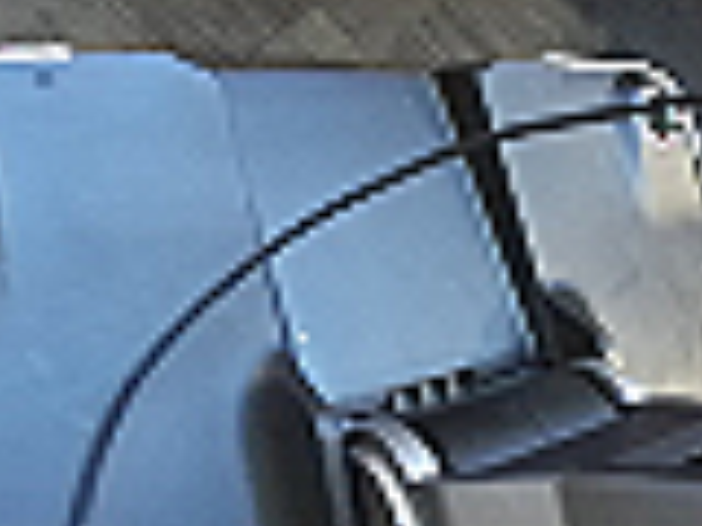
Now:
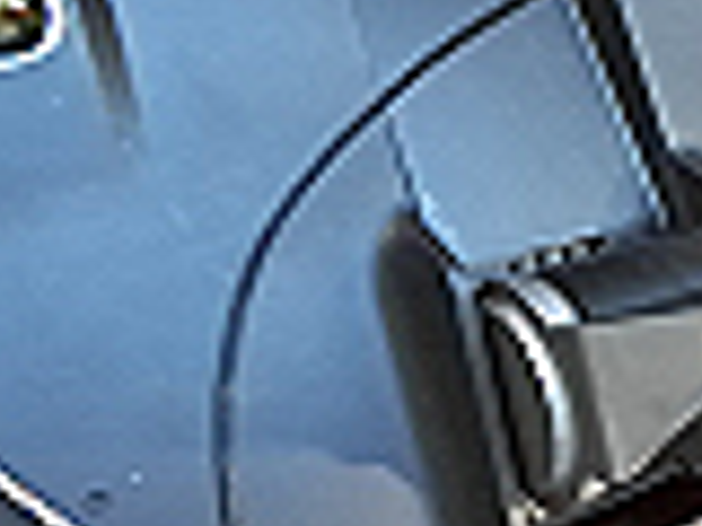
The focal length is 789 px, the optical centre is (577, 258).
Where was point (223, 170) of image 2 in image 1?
[91, 314]
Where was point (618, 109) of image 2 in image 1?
[495, 245]
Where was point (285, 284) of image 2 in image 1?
[148, 429]
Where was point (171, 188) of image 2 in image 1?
[32, 333]
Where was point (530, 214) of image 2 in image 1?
[403, 348]
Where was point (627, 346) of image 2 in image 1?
[483, 506]
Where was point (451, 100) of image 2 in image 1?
[332, 236]
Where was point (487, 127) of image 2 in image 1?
[365, 262]
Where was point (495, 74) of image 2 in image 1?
[377, 210]
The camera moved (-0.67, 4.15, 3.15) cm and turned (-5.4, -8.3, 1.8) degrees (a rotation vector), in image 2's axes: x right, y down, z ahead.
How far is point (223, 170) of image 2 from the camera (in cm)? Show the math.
Same point in image 1: (91, 314)
Lens distortion: small
With the camera's turn undone = (91, 314) rotated by (5.4, 8.3, -1.8) degrees = (239, 250)
Shift in y = 250 − 170 = 80 px
Pixels from centre = 250 − 258 = -8 px
Depth = (focal length × move down − pixels from centre × move ahead) ÷ shift = (789 × 4.15 − (-8) × 3.15) ÷ 80 = (3274.35 − (-25.2)) ÷ 80 = 3299.55 ÷ 80 = 41.2 cm
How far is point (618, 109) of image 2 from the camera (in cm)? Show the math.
Same point in image 1: (495, 245)
Lens distortion: small
With the camera's turn undone = (495, 245) rotated by (5.4, 8.3, -1.8) degrees = (608, 171)
Shift in y = 171 − 109 = 62 px
Pixels from centre = 171 − 258 = -87 px
Depth = (focal length × move down − pixels from centre × move ahead) ÷ shift = (789 × 4.15 − (-87) × 3.15) ÷ 62 = (3274.35 − (-274.05)) ÷ 62 = 3548.4 ÷ 62 = 57.2 cm
